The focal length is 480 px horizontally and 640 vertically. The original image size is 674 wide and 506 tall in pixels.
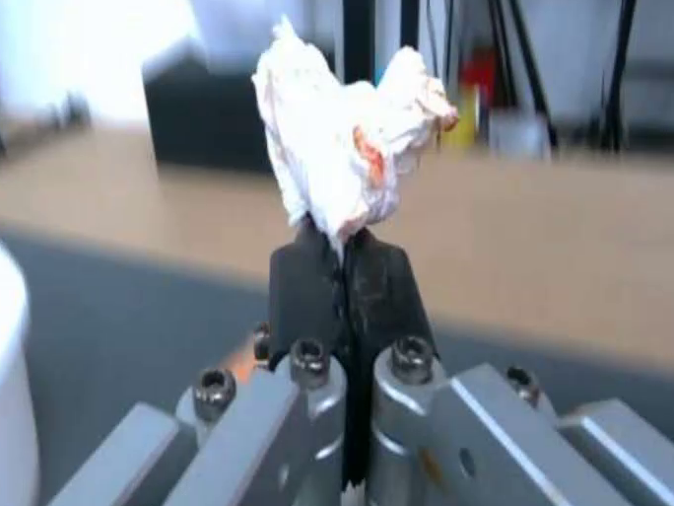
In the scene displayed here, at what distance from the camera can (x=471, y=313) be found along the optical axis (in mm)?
372

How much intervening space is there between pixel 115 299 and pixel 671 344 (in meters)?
0.42

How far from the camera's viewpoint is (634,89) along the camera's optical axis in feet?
8.13

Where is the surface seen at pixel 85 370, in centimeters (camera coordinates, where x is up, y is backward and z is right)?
(-6.4, -33.4, -18.3)

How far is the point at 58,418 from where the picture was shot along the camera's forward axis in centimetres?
30.4

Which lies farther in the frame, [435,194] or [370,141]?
[435,194]

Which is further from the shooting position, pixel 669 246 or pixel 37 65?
pixel 37 65

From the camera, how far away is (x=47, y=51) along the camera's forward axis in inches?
28.60

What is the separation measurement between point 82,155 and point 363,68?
0.41 meters

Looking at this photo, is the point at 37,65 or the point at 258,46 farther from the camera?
the point at 37,65

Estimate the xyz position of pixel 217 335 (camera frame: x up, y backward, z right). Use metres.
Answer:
(-0.047, -0.356, -0.090)

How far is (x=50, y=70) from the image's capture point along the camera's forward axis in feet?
2.43

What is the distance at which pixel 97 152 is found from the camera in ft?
2.06

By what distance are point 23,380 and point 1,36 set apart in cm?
71.2

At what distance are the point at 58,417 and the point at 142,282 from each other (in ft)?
0.41

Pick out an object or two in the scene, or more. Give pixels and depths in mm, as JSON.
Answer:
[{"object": "small crumpled white tissue", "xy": [344, 127], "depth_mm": 118}]

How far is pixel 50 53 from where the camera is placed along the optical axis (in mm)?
727

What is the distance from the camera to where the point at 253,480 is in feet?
0.22
